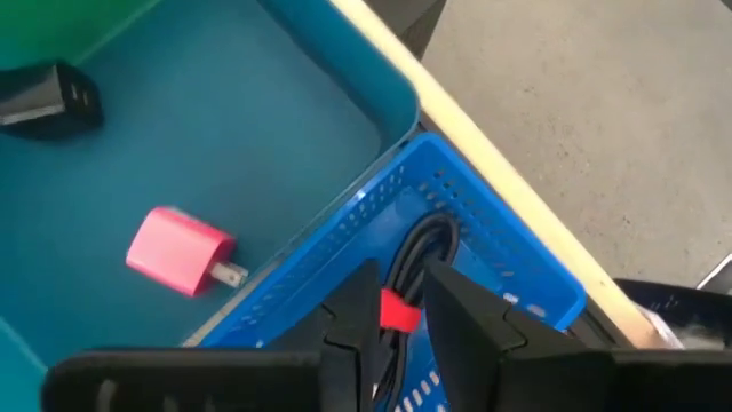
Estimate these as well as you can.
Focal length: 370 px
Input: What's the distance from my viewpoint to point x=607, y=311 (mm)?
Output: Approximately 218 millimetres.
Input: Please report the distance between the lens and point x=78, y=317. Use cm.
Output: Point x=78, y=317 sits about 21.2 centimetres away.
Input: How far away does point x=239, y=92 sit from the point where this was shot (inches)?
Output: Close to 8.9 inches.
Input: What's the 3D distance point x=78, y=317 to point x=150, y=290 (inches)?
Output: Just about 1.7 inches.
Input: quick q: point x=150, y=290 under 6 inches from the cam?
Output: no
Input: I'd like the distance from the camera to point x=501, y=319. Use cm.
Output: That's 6.9 centimetres.
